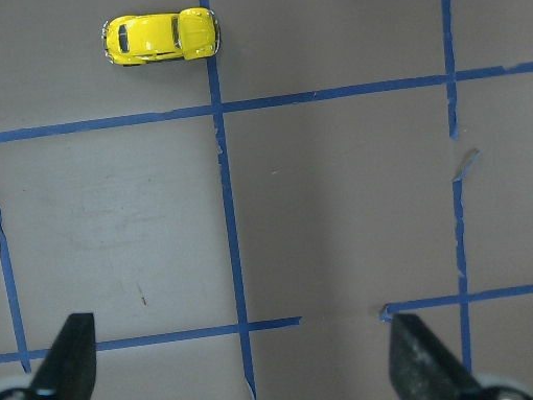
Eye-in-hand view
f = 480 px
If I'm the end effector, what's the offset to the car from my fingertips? 51 mm left / 130 mm up / 307 mm forward.
